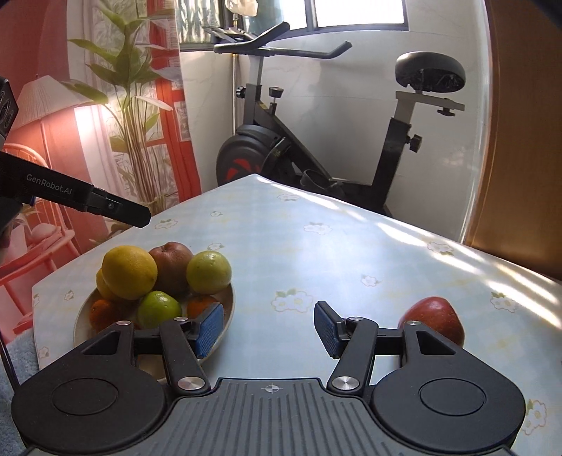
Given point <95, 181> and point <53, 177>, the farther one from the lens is point <95, 181>.
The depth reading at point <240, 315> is 278 mm.
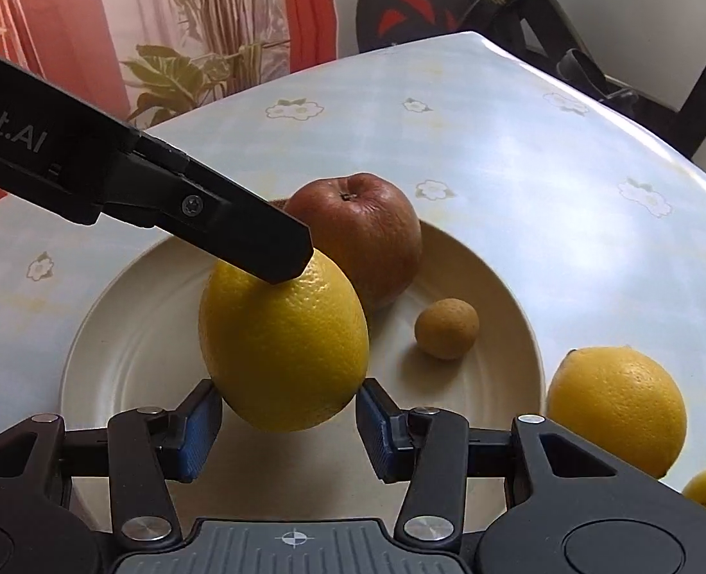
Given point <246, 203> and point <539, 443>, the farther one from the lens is point <246, 203>.
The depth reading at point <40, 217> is 291 mm.
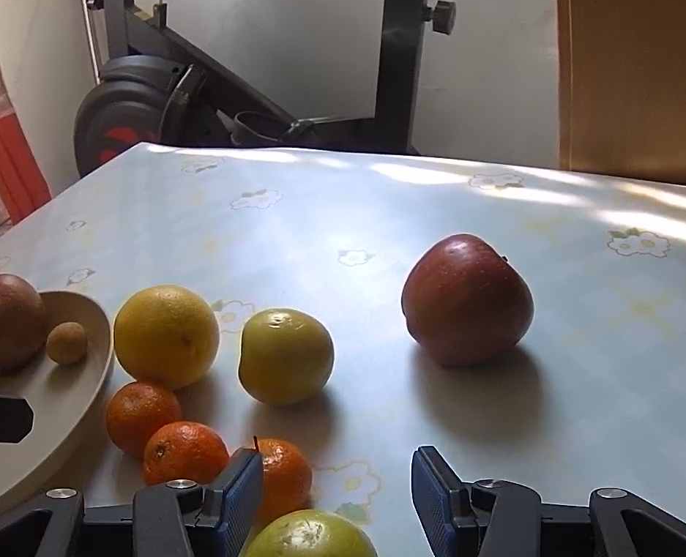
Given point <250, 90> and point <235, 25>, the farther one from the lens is point <235, 25>.
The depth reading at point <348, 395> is 268 mm.
